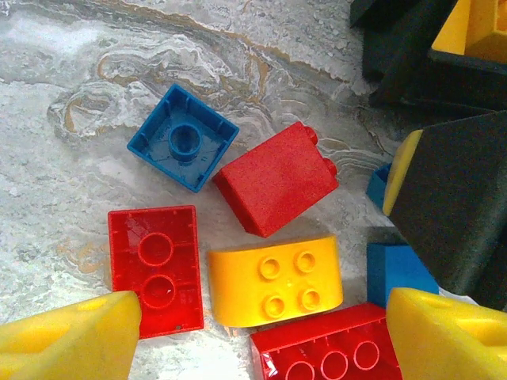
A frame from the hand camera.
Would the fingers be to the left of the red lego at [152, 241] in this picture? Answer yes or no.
no
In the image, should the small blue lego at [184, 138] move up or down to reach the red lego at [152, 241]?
down
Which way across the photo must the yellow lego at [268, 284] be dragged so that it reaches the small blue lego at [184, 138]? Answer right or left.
left
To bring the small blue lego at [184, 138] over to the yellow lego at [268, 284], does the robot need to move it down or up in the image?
down
